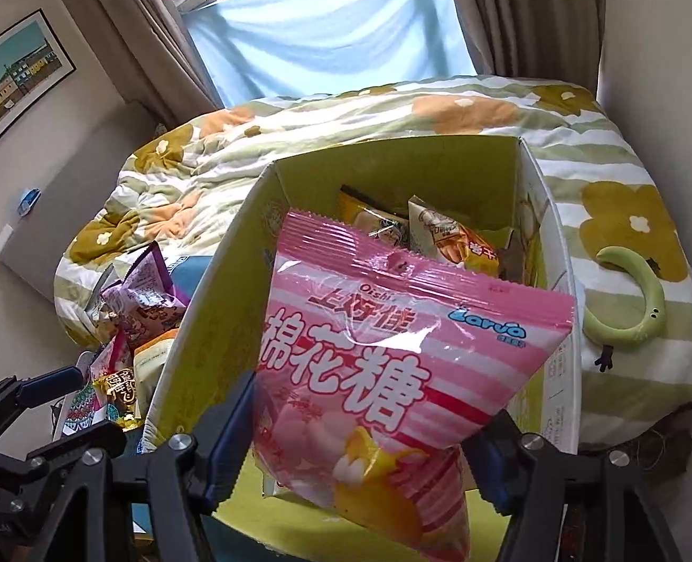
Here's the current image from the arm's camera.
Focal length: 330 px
distance between the surface at column 619, row 348 and the surface at column 470, row 262: 14.1 in.
nearer to lens (the surface at column 510, row 43 / the surface at column 470, row 262): The surface at column 470, row 262.
the surface at column 442, row 224 camera distance: 9.4 in.
the surface at column 442, row 224 / the surface at column 215, row 374 distance: 8.5 in.
the surface at column 337, row 303 camera distance: 3.7 in.
the surface at column 337, row 303 to the surface at column 321, row 465 dist: 1.9 in.
